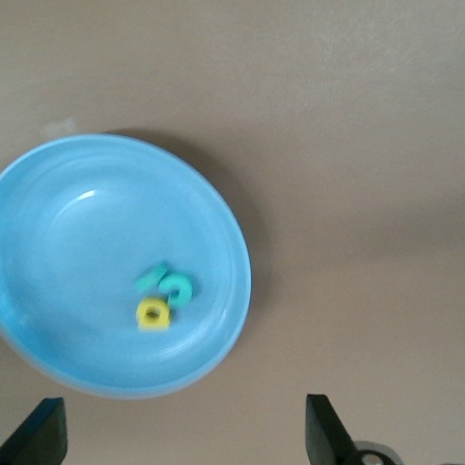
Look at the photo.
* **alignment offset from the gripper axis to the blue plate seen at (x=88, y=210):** left 3 in and up 3 in
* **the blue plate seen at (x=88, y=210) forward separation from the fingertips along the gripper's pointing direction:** 5 in
